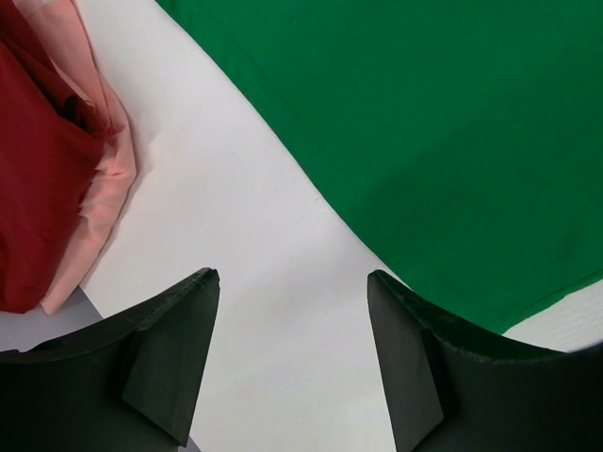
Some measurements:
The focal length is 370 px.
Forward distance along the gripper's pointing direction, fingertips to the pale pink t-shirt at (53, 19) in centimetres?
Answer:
23.0
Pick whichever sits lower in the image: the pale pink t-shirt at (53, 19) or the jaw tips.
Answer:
The jaw tips.
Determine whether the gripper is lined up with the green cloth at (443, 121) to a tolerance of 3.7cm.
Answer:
No.
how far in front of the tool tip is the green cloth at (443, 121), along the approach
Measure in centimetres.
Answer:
9.0
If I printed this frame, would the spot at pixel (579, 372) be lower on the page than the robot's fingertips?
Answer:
Yes.
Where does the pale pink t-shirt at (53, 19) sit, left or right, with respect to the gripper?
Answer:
left
